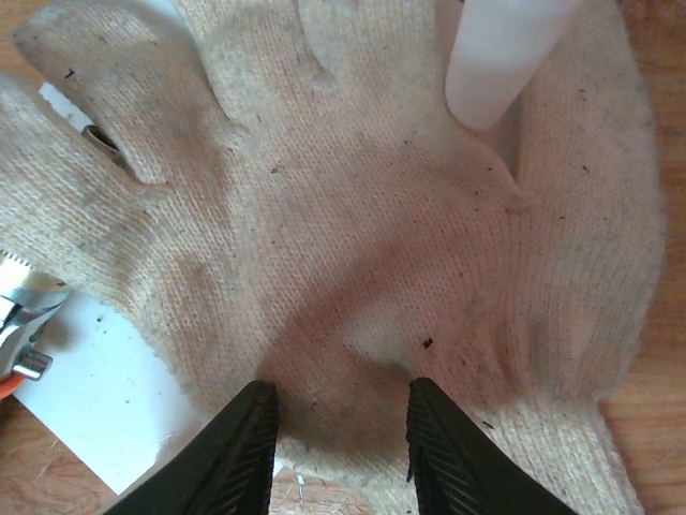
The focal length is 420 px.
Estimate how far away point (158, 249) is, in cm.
9.6
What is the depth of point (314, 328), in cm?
9.5
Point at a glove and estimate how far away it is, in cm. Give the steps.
Location: (306, 231)
Edges: (24, 256), (661, 256)
Span in the image = 661 - 24 = 637 px
True span ~ 14.0 cm
Depth = focal length * true span / span in the image = 420 * 14.0 / 637 = 9.2 cm
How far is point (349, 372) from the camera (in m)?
0.096
